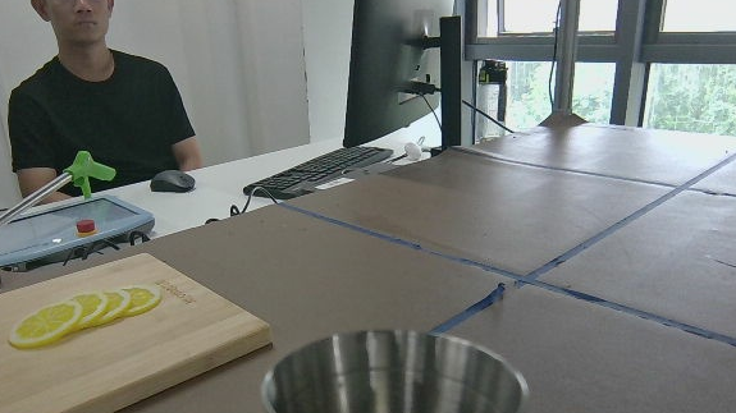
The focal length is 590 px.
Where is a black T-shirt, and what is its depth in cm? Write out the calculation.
Location: (127, 118)
Endpoints: (9, 133), (183, 110)
Span in pixels = sqrt((183 - 9)^2 + (133 - 110)^2) = 176 px
True span ≈ 45.8 cm
Distance = focal length * true span / span in pixels = 590 * 45.8 / 176 = 153.5 cm
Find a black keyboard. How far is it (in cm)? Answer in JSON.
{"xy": [297, 180], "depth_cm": 129.1}
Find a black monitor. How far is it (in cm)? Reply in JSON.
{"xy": [406, 41], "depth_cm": 110.2}
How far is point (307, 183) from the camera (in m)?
1.271
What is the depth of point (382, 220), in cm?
76.2
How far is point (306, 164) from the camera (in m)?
1.441
